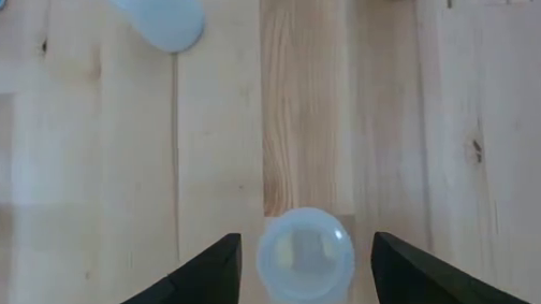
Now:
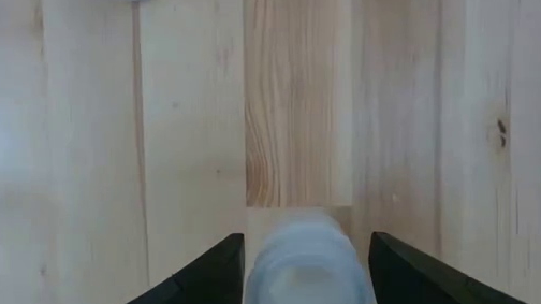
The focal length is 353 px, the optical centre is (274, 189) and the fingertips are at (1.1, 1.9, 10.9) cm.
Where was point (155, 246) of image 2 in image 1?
[185, 252]
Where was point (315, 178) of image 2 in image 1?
[322, 190]
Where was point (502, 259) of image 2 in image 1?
[487, 256]
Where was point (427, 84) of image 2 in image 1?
[412, 112]
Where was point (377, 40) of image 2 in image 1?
[369, 78]
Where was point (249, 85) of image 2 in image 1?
[266, 115]
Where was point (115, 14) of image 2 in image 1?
[159, 63]
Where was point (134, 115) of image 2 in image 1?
[172, 142]
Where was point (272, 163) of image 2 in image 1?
[285, 178]
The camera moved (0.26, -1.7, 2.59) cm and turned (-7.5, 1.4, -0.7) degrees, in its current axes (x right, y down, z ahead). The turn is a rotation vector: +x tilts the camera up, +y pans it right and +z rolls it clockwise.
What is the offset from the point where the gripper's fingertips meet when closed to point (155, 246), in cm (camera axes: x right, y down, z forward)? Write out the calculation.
In image 1: (185, 252)
Lens distortion: small
Corrected for the turn = (185, 252) rotated by (7.5, -1.4, 0.7) degrees = (177, 204)
Parallax in y = 204 - 246 = -42 px
Pixels from centre = 204 - 189 = 15 px
Depth = (focal length * move down - pixels from centre * move ahead) / parallax = (353 * (-1.7) - 15 * 2.59) / (-42) = (-600.1 - 38.85) / (-42) = -638.95 / (-42) = 15.2 cm
Right of the camera = (x - centre x) * depth / focal length = (155 - 274) * 15.2 / 353 = -5.1 cm
Down from the camera = (y - centre y) * depth / focal length = (246 - 189) * 15.2 / 353 = 2.5 cm
Offset = (right, down, depth) - fingertips = (-5.1, 2.5, 15.2) - (1.1, 1.9, 10.9) = (-6.2, 0.6, 4.3) cm
Would the fingertips close on that exact spot? no
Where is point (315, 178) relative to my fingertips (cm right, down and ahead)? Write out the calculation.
In image 1: (322, 190)
Lens distortion: small
Corrected for the turn = (322, 190) rotated by (7.5, -1.4, 0.7) degrees = (314, 144)
Parallax in y = 144 - 178 = -34 px
Pixels from centre = 144 - 189 = -45 px
Depth = (focal length * move down - pixels from centre * move ahead) / parallax = (353 * (-1.7) - (-45) * 2.59) / (-34) = (-600.1 - (-116.55)) / (-34) = -483.55 / (-34) = 14.2 cm
Right of the camera = (x - centre x) * depth / focal length = (315 - 274) * 14.2 / 353 = 1.6 cm
Down from the camera = (y - centre y) * depth / focal length = (178 - 189) * 14.2 / 353 = -0.4 cm
Offset = (right, down, depth) - fingertips = (1.6, -0.4, 14.2) - (1.1, 1.9, 10.9) = (0.5, -2.3, 3.3) cm
Would the fingertips close on that exact spot? no
